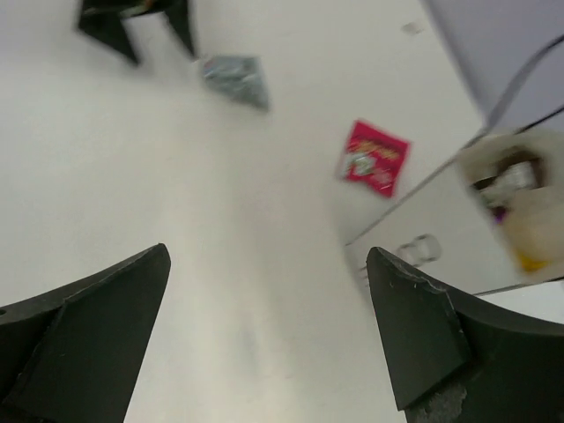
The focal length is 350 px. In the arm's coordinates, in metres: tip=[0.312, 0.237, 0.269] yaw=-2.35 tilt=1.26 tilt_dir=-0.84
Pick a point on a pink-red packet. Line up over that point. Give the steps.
Pink-red packet: at (374, 156)
Spot straight below the gripper: (235, 313)
Gap right in the picture ≈ 0.183 m
Gap up in the picture ≈ 0.217 m
Picture right, in the arm's axes = (cos(yaw), sin(yaw)) = (cos(-2.35), sin(-2.35)) = (-0.703, -0.711)
Picture up, in the arm's axes = (-sin(yaw), cos(yaw)) = (0.711, -0.703)
Move = gap right * picture right + gap up * picture up = 0.183 * (-0.703, -0.711) + 0.217 * (0.711, -0.703) = (0.026, -0.283) m
New position = tip + move = (0.312, 0.237) + (0.026, -0.283) = (0.338, -0.046) m
Length of the move = sqrt(0.026^2 + (-0.283)^2) = 0.284 m
Lined up to begin with (within 0.02 m)? 0.284 >= 0.02, so no
